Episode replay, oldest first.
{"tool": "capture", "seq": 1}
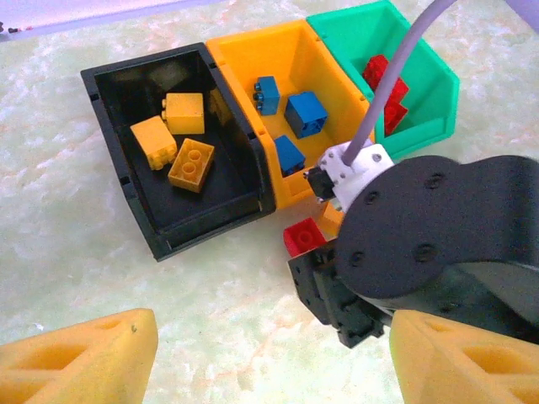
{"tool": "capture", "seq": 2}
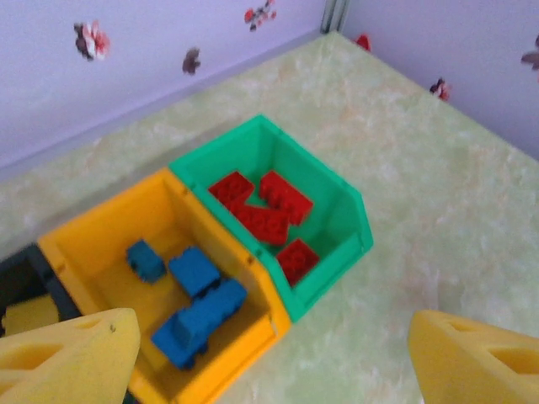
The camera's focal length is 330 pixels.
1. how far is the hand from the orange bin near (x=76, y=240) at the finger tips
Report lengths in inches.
About 9.5 in.
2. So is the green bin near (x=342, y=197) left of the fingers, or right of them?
Right.
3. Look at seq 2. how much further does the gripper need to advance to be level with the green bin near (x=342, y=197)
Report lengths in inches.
About 8.6 in.
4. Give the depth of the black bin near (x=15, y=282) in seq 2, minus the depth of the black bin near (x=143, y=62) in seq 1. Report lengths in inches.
-2.1 in.
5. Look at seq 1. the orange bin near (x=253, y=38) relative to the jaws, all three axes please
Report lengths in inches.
Left: 1.0 in / up: 2.1 in / forward: 12.5 in.
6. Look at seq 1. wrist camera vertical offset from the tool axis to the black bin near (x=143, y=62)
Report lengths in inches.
Up: 1.4 in.
